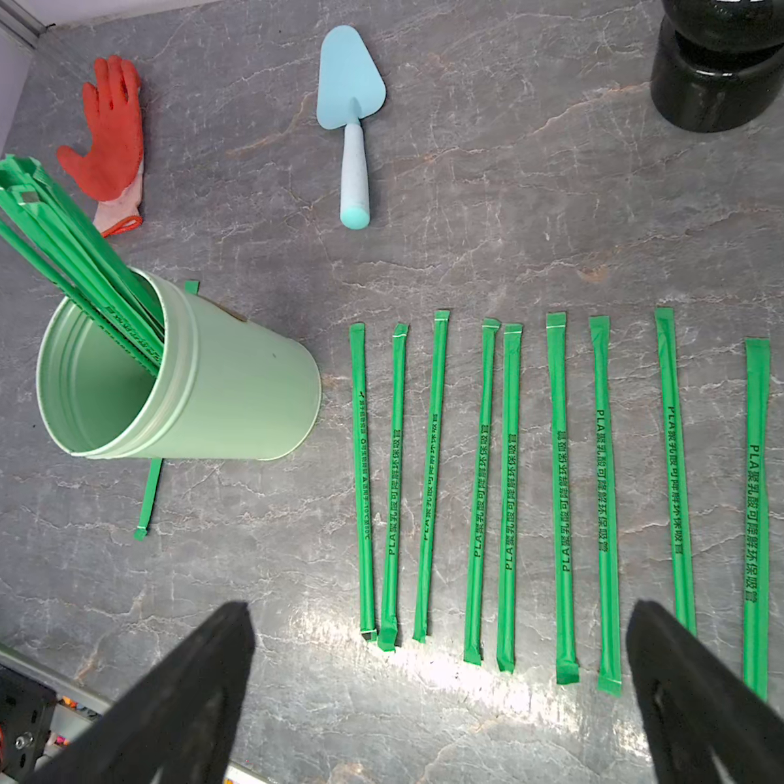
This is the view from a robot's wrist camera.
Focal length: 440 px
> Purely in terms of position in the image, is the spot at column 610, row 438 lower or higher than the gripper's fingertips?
higher
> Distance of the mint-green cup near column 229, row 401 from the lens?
29.9 centimetres
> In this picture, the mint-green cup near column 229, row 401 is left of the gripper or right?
left
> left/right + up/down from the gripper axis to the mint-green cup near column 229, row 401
left by 14.2 centimetres, then down by 5.7 centimetres
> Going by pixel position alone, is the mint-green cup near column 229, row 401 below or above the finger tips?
above
